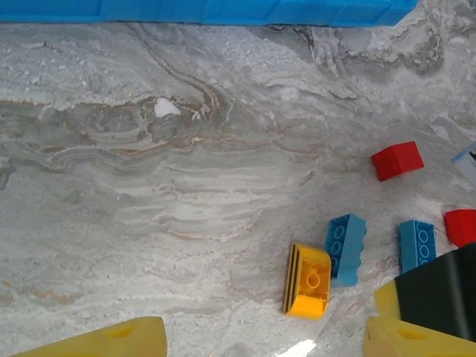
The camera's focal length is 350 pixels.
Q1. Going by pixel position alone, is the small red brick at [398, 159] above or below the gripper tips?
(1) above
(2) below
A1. 1

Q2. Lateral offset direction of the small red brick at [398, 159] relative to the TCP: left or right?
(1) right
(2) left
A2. 1

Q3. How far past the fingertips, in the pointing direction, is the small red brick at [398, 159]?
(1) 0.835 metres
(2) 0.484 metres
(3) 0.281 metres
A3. 3

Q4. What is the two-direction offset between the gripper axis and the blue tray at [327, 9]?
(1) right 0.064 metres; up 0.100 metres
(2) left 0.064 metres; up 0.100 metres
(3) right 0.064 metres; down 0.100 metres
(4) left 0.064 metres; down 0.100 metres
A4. 1

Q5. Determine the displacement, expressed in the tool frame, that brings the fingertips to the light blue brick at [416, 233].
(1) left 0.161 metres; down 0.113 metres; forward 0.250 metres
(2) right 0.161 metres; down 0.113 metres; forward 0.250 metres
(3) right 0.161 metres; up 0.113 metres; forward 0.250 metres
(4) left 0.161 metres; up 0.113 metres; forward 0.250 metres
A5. 2

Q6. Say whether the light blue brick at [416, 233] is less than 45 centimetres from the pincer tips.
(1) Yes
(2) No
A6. 1

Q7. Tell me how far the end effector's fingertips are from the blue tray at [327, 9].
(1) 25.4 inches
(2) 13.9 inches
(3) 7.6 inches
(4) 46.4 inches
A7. 2

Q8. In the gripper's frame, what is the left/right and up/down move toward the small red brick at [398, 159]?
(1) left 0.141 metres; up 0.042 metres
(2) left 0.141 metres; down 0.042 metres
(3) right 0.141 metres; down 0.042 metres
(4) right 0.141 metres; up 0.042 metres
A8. 3

